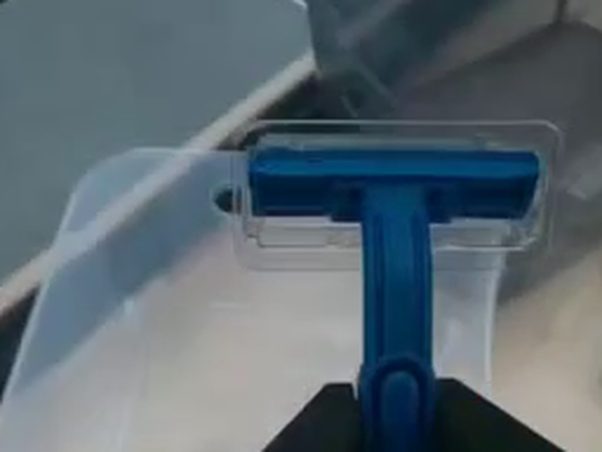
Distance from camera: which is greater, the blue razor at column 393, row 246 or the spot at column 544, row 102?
the spot at column 544, row 102
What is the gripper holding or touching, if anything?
A blue T-shaped tool's handle
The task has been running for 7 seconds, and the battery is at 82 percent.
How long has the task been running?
The task has been running for 7 seconds.
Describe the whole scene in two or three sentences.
A blue T-shaped tool, like a razor or small squeegee, points away from the camera, with its head over a clear plastic piece. Beneath it is a pale, translucent board with rounded corners and a hole near one corner. The background is blurry, with grey surfaces and a light-coloured strip running diagonally.
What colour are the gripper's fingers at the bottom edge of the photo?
Black
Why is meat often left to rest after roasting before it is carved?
Resting helps the meat keep its juices when it is cut.
